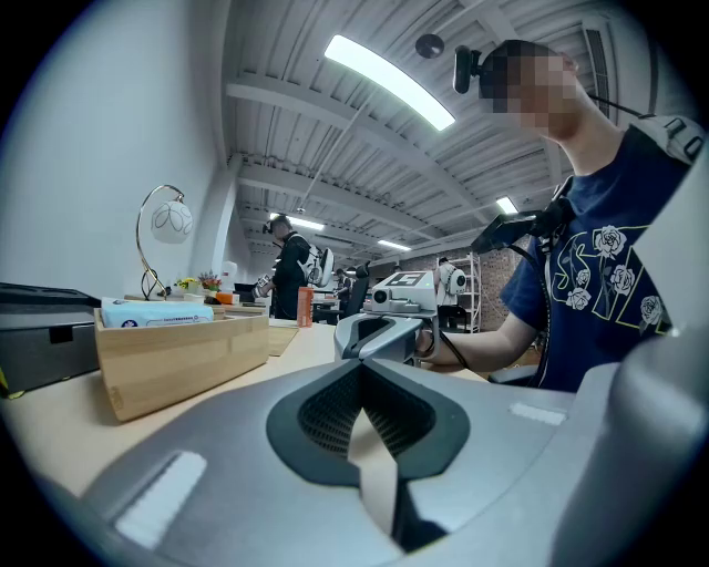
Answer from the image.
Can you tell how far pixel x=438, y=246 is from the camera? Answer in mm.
4608
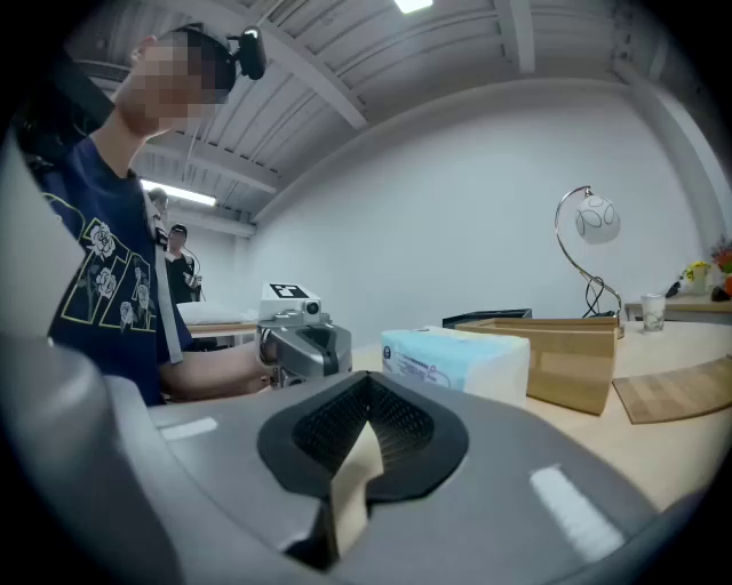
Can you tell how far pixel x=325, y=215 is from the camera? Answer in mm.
1864
